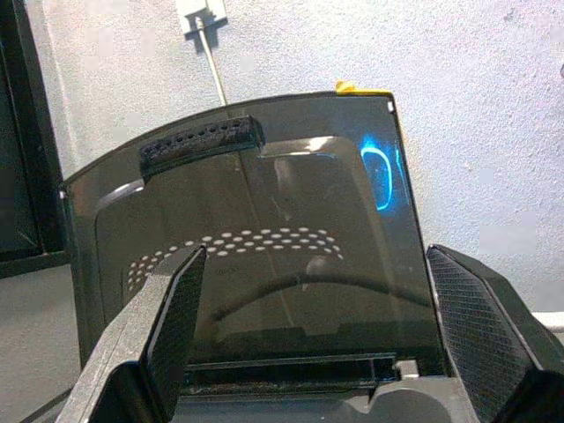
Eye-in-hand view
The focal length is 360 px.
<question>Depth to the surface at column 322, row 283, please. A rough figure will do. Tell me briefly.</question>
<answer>The estimated depth of the surface at column 322, row 283 from the camera is 37 centimeters.</answer>
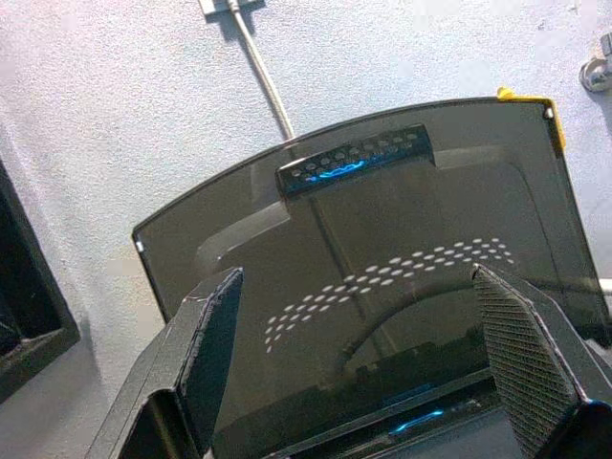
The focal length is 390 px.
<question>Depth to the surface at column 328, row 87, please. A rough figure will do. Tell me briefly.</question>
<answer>The estimated depth of the surface at column 328, row 87 from the camera is 53 centimeters.</answer>
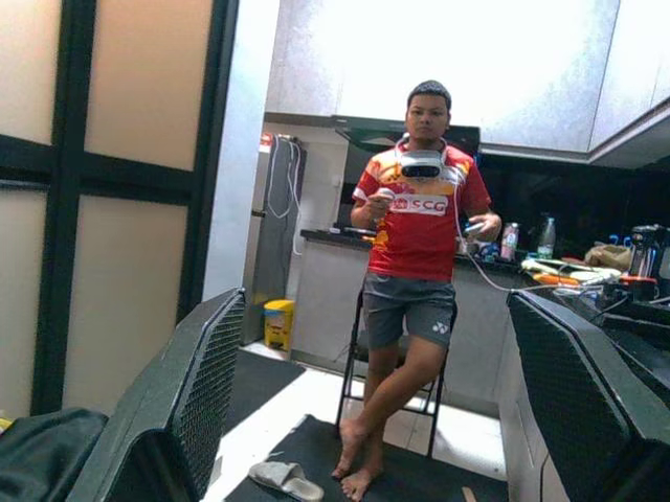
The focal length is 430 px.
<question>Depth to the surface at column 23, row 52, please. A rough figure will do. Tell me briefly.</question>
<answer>The estimated depth of the surface at column 23, row 52 from the camera is 67 centimeters.</answer>
